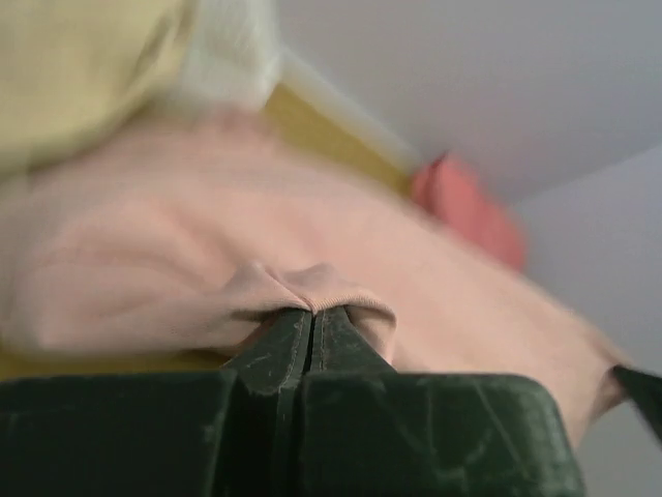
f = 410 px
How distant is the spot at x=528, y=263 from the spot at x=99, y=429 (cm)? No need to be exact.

about 104 cm

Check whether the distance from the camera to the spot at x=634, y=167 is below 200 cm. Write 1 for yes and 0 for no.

1

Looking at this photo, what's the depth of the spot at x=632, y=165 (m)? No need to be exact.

about 0.86 m

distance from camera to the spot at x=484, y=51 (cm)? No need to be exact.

about 64 cm

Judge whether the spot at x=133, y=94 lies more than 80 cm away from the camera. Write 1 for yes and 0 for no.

0

